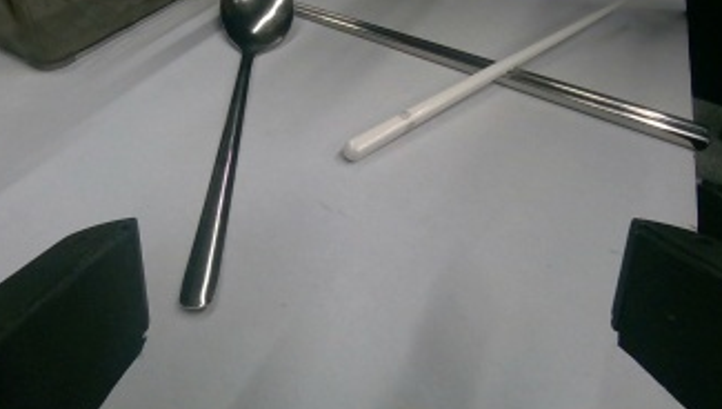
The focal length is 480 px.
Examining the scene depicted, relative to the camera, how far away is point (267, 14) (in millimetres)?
230

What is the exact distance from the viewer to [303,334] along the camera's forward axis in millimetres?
143

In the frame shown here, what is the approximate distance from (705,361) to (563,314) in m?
0.100

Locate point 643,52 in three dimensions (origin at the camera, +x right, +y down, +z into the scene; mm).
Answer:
(170, -92, 299)

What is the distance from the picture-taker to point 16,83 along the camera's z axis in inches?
7.39

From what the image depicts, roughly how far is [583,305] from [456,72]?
0.133 m

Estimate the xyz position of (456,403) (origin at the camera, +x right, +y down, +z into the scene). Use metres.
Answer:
(0.027, 0.056, 0.138)

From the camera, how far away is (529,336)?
0.157 m

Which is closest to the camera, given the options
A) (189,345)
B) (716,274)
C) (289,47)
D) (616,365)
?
(716,274)

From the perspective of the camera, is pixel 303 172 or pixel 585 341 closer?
pixel 585 341

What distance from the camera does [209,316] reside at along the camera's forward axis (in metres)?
0.141

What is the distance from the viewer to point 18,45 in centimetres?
18.9

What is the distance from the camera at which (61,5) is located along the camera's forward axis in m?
0.185

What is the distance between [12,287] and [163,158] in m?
0.122

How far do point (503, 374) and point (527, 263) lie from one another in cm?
4.6

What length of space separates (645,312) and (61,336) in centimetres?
8.6

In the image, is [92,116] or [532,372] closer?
[532,372]

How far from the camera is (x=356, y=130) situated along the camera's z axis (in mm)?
206

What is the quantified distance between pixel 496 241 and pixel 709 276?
11.4 centimetres

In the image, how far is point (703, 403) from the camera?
0.068 meters

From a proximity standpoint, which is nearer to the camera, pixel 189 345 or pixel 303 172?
pixel 189 345

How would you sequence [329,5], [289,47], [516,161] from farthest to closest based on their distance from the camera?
[329,5] > [289,47] > [516,161]

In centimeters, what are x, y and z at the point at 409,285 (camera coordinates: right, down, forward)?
(1.6, 2.7, 16.1)
